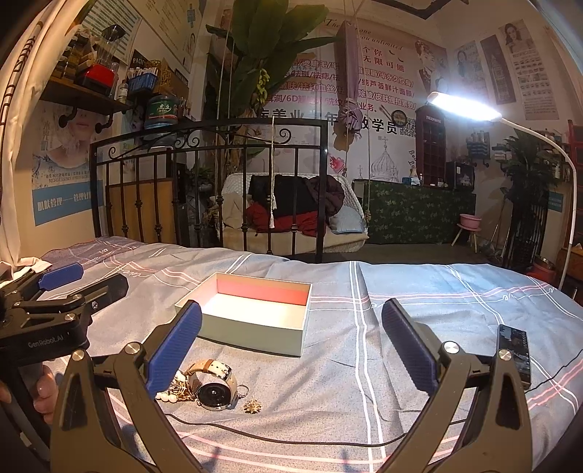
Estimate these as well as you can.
Q1. Depth of the surface at (343, 102) from the viewer in m?
A1. 2.44

Q2. Of the surface at (177, 125) and the surface at (346, 349), which lies nearer to the camera?
A2. surface at (346, 349)

Q3. What's the depth of the surface at (233, 214) in this frame in m?
A3. 1.66

Q4. Determine whether the surface at (398, 183) is located at a distance greater than 3 m from the camera. (Y/N)
A4. N

Q5. Let me know the depth of the surface at (358, 317). In m, please.
A5. 0.37

